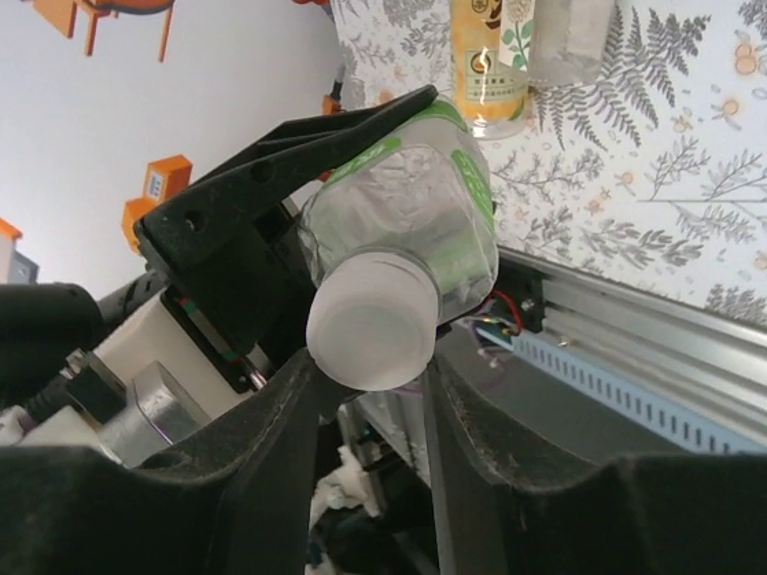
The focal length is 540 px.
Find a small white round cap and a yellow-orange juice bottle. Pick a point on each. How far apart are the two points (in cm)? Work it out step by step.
Small white round cap: at (371, 331), depth ≈ 12.6 cm
Yellow-orange juice bottle: at (490, 91), depth ≈ 41.9 cm
Difference across the image ≈ 18.6 cm
Depth difference = 41.9 - 12.6 = 29.3 cm
Straight-line distance = sqrt(difference across the image^2 + depth difference^2) = sqrt(18.6^2 + 29.3^2) = 34.7 cm
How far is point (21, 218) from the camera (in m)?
0.675
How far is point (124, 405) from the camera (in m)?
0.151
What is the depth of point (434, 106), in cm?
21.7
